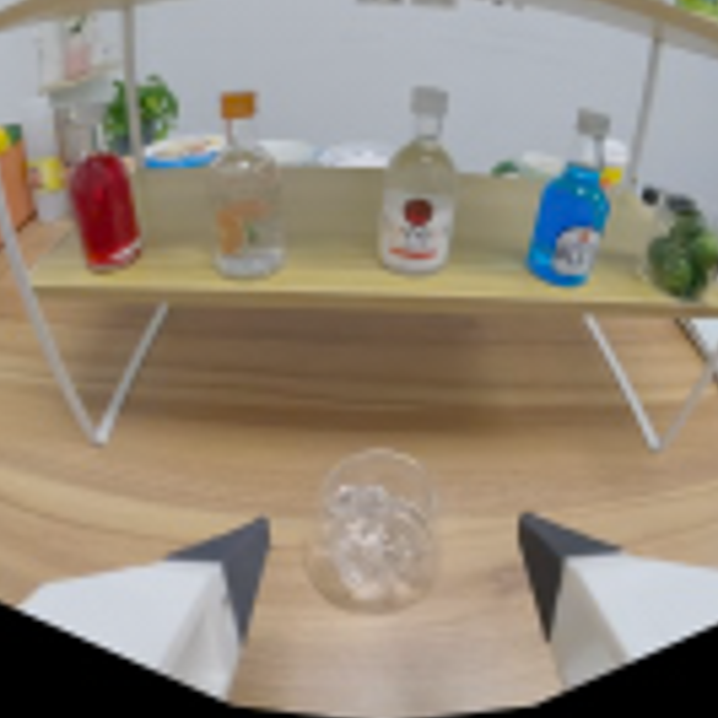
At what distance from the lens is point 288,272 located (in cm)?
25.4

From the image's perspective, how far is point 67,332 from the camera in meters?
0.453

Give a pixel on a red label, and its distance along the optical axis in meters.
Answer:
(418, 197), 0.222 meters

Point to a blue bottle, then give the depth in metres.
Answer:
[569, 213], 0.224 metres

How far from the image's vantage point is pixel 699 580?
68mm

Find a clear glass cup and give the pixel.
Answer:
(375, 526)

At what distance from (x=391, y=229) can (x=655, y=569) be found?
0.204 m

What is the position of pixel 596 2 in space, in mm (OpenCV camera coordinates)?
(108, -159, 147)

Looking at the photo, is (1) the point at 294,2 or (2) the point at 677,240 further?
(1) the point at 294,2

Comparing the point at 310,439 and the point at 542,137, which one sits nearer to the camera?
the point at 310,439

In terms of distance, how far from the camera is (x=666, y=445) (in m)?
0.344

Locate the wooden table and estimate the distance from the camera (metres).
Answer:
[105, 477], 0.326 metres

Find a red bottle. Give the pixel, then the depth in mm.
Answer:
(105,207), 227 mm

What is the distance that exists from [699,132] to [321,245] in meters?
2.528

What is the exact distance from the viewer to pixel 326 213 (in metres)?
0.316

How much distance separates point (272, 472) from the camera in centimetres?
34.5

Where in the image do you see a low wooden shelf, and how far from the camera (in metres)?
[348, 278], 0.253 metres

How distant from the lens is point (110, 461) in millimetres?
337

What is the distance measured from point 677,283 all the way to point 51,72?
158.0 cm

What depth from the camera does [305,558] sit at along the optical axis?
0.287m

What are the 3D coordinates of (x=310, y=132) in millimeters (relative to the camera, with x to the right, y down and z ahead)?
(-223, -982, 1885)

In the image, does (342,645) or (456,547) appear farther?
(456,547)

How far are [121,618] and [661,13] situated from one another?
0.277 metres
